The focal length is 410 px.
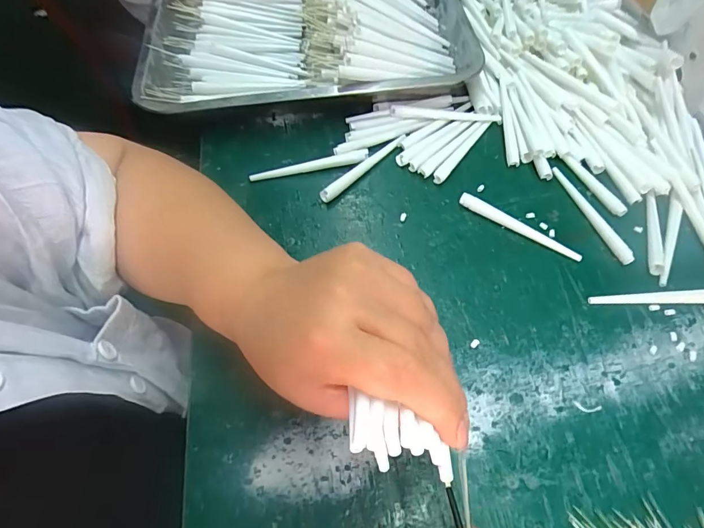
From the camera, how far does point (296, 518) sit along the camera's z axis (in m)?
0.25

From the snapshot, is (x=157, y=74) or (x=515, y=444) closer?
(x=515, y=444)

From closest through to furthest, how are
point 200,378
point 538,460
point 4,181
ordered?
point 4,181 < point 538,460 < point 200,378

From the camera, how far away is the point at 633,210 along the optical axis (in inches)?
13.82

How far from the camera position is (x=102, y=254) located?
275 mm

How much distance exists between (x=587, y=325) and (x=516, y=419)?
0.10 m

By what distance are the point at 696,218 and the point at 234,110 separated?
44.2 centimetres

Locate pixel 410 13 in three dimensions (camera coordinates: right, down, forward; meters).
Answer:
(0.066, -0.273, 0.444)

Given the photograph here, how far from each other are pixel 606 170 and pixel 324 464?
0.36m

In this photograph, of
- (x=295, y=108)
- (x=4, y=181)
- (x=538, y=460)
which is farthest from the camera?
(x=295, y=108)

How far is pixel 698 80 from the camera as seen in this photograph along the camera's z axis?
376 mm

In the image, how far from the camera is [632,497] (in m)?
0.24

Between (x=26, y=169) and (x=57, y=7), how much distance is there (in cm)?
123.0

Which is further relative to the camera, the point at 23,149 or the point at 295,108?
the point at 295,108

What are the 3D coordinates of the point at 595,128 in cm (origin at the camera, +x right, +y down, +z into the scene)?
(24.2, -13.5, 38.9)

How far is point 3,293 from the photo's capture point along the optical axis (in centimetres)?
22.7

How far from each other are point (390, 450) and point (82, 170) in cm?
25.0

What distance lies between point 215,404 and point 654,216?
1.281 ft

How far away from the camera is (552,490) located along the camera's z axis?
0.822 feet

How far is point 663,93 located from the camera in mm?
373

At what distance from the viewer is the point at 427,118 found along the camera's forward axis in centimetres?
41.4

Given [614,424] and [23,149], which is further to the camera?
[614,424]

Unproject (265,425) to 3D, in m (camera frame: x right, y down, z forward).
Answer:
(-0.057, 0.108, 0.282)
